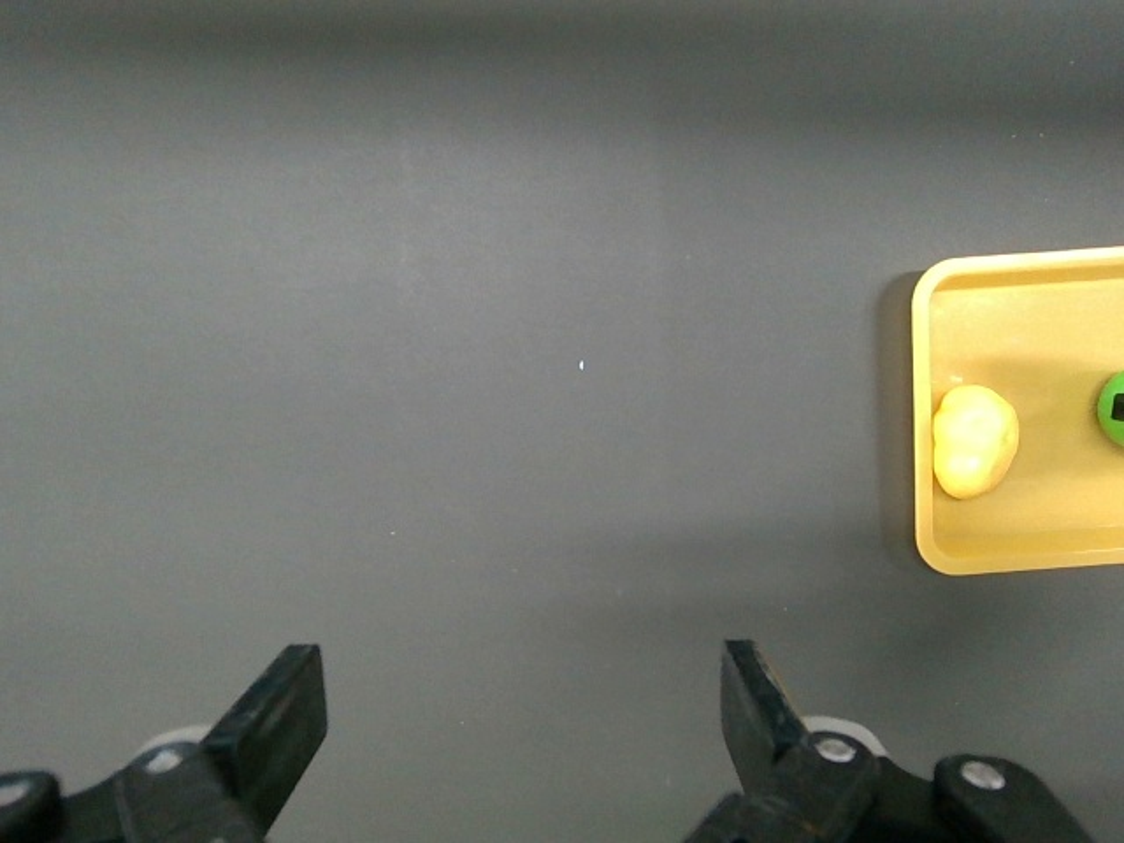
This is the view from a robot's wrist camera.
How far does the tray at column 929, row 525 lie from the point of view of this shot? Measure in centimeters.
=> 57.0 centimeters
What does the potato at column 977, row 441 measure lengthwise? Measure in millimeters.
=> 90 millimeters
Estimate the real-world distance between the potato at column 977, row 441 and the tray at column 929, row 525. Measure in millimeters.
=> 82 millimeters
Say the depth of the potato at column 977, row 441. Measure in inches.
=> 21.0 inches
